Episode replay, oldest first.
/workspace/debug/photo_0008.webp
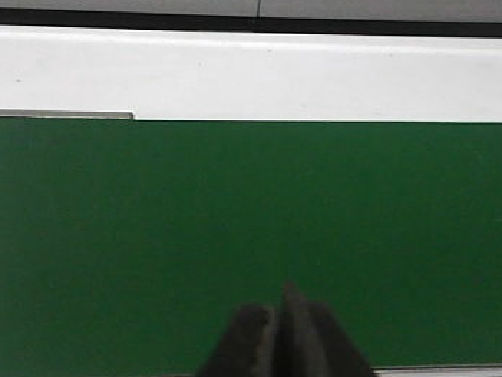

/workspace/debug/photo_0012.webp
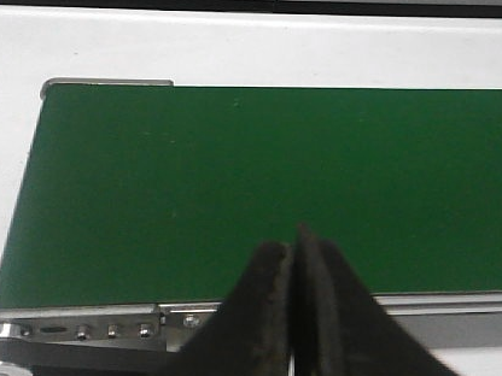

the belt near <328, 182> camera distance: 345mm
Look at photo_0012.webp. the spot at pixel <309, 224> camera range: 327mm
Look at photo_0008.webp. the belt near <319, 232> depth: 345mm
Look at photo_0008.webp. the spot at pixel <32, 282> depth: 314mm
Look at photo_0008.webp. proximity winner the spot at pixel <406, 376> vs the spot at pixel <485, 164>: The spot at pixel <406, 376>
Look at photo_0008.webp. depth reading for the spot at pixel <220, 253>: 332mm
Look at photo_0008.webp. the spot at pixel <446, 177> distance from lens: 376mm
